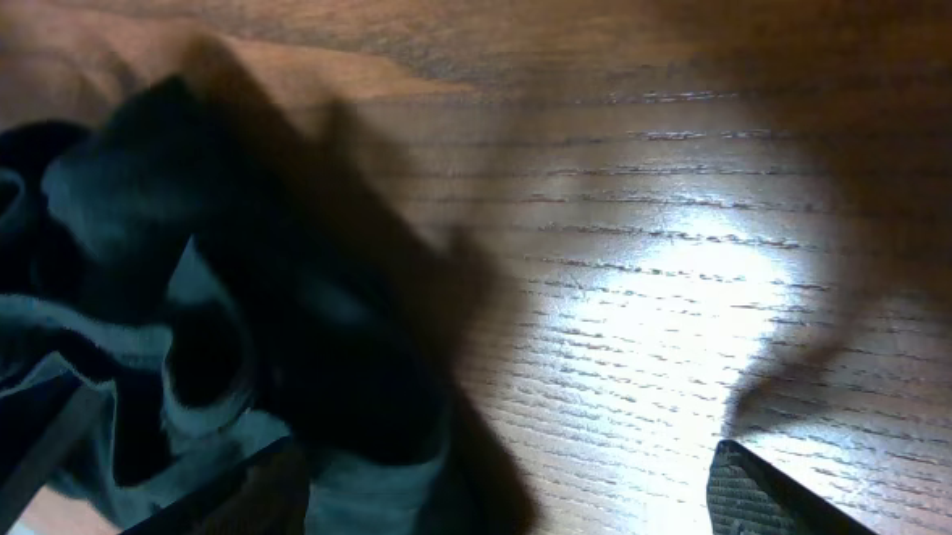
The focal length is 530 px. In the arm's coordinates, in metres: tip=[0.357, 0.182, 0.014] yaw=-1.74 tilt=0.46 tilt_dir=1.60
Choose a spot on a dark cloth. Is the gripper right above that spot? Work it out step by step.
Dark cloth: pixel (180, 299)
Where the gripper would land: (558, 395)
Error right in the image ≈ -0.078 m
Error up in the image ≈ 0.019 m
Image right, in the arm's axes = (cos(yaw), sin(yaw)) = (cos(-1.74), sin(-1.74)) = (-0.168, -0.986)
Image up, in the arm's axes = (-sin(yaw), cos(yaw)) = (0.986, -0.168)
Move = error right × image right + error up × image up = -0.078 × (-0.168, -0.986) + 0.019 × (0.986, -0.168) = (0.032, 0.074) m
Target = tip + move = (0.357, 0.182) + (0.032, 0.074) = (0.389, 0.256) m
Length of the move = √(0.032² + 0.074²) = 0.081 m
Lined up (within 0.02 m)? 0.081 ≥ 0.02, so no
